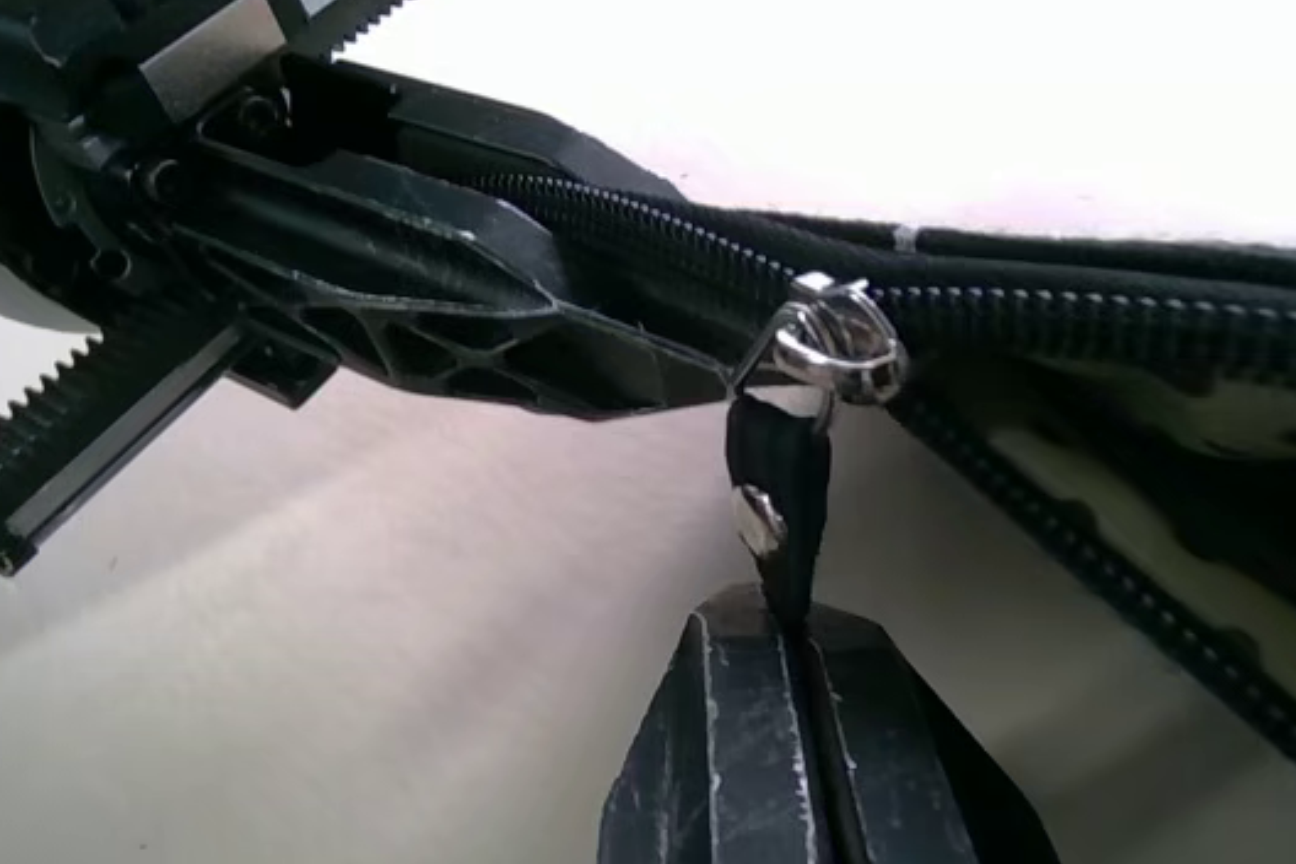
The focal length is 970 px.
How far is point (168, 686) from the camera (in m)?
0.168
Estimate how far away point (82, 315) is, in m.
0.119
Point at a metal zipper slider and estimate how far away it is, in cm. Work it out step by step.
Pixel: (833, 339)
Opposite edges: (779, 309), (908, 363)
Apparent span = √((908 − 779)² + (363 − 309)²) = 140 px
Physical span ≈ 1.0 cm
Distance from the camera = focal length × physical span / apparent span = 970 × 1.0 / 140 = 6.9 cm
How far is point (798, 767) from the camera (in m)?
0.064
